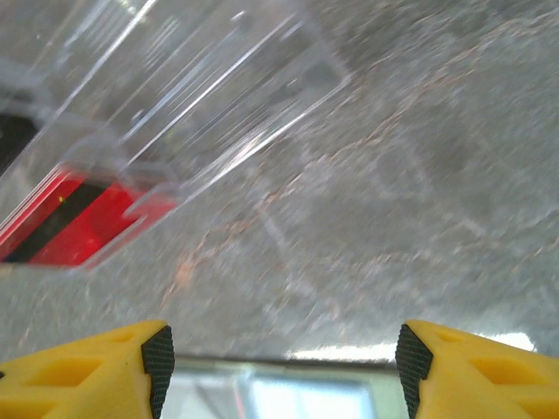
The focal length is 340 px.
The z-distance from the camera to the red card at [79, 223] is 0.16 m.
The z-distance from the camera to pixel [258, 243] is 0.17 m.
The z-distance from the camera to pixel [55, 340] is 0.24 m.
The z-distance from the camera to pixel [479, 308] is 0.14 m.
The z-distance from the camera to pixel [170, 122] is 0.17 m.
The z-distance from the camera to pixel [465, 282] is 0.14 m.
